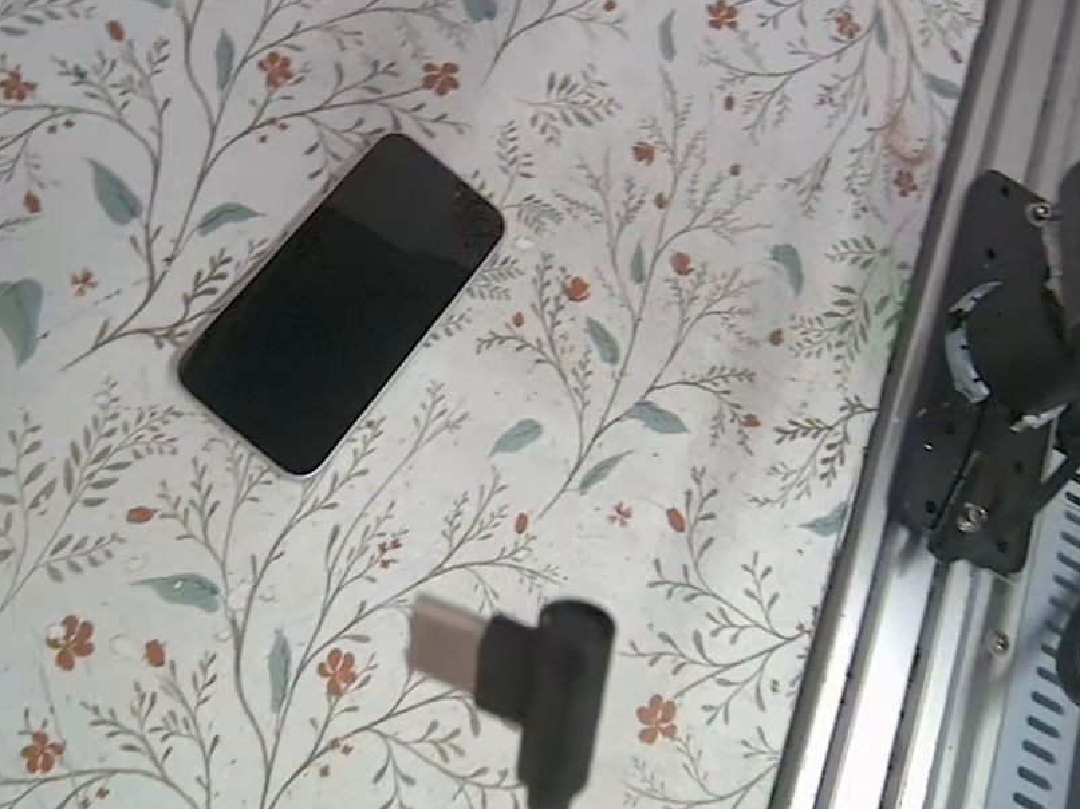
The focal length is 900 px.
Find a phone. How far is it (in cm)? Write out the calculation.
Pixel: (306, 343)
Endpoints: (235, 430), (449, 169)
Apparent span = sqrt((449 - 235)^2 + (430 - 169)^2) = 338 px
Physical span ≈ 13.9 cm
Distance from the camera = focal length * physical span / apparent span = 900 * 13.9 / 338 = 37.0 cm
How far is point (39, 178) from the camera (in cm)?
36.3
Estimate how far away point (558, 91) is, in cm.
43.3
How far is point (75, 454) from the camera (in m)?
0.34
